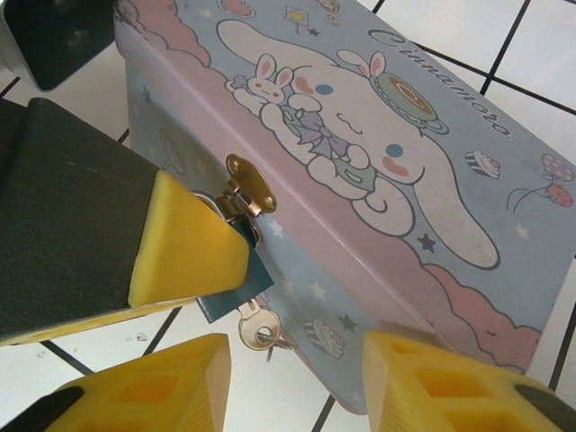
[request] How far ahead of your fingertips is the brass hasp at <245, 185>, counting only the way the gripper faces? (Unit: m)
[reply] 0.038 m.
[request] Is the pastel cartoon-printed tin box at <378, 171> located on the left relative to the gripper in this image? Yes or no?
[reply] No.
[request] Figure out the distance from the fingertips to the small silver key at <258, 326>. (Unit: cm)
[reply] 2.7 cm.
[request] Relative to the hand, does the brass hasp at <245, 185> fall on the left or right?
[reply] Left.
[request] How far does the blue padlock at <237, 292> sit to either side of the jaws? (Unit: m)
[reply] Left by 0.018 m.
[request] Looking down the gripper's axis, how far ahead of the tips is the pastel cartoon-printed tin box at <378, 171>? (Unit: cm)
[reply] 3.8 cm.
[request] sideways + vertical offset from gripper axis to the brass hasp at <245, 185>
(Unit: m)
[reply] Left by 0.016 m and up by 0.031 m.
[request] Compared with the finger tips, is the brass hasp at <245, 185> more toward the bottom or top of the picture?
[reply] Top.
